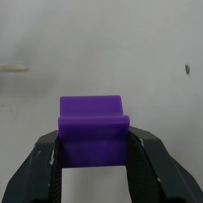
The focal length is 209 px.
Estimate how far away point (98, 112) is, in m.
0.095
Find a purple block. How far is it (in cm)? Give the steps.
Location: (91, 130)
Edge pixels: (58, 132), (128, 131)
Span in the image = sqrt((128 - 58)**2 + (132 - 131)**2) = 70 px
True span ~ 2.8 cm
Distance from the camera = focal length * true span / span in the image = 209 * 2.8 / 70 = 8.4 cm
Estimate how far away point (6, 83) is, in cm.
18.9
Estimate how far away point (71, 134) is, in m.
0.085
